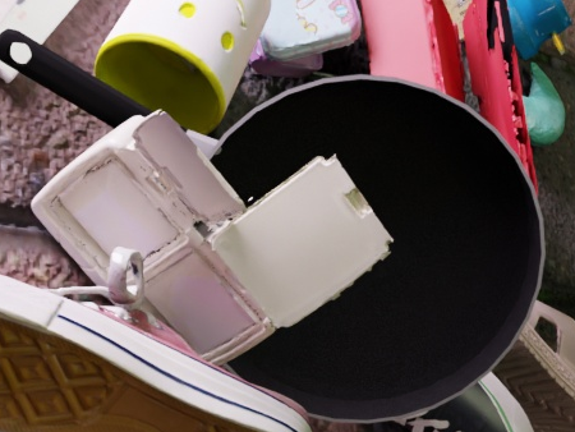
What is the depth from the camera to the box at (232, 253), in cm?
63.0
